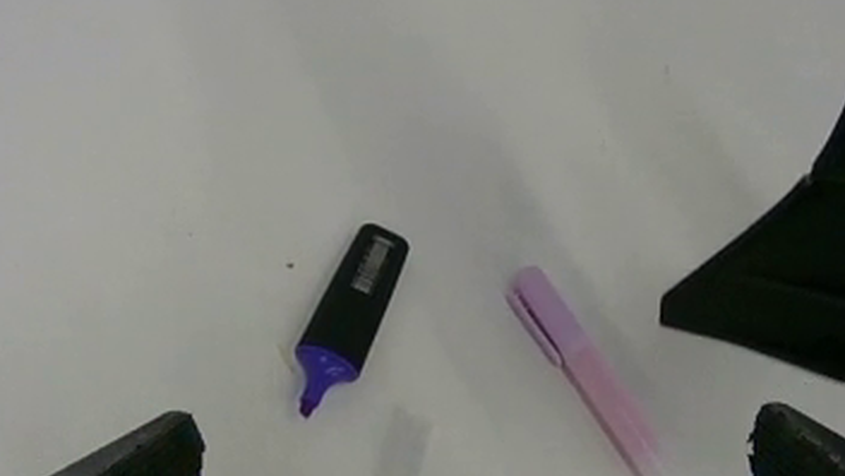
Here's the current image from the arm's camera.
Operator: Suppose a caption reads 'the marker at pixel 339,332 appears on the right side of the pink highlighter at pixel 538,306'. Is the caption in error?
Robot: yes
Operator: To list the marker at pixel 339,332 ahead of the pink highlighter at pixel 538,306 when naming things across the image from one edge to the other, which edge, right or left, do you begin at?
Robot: left
